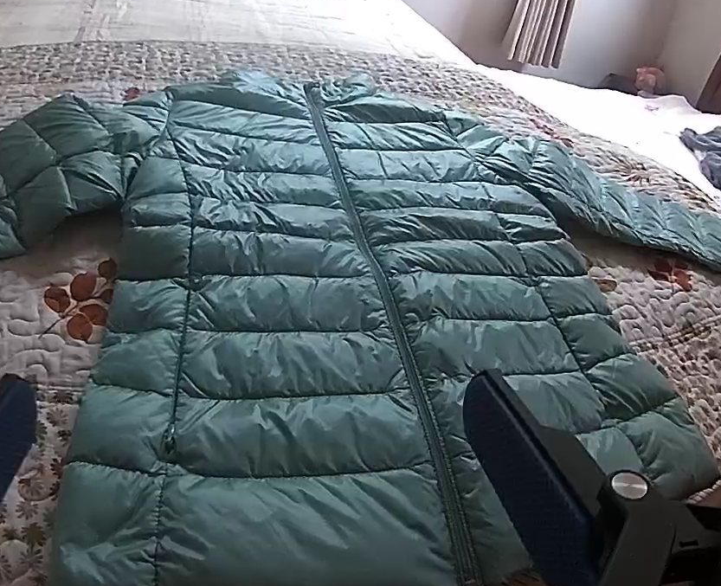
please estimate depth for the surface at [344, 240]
About 43.5 cm.
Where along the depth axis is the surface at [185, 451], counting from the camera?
About 26.6 cm.
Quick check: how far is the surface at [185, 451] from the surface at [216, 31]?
About 76.8 cm.
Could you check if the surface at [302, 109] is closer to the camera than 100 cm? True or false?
True.
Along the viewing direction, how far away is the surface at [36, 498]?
About 23.3 cm.
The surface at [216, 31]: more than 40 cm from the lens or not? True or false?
True.
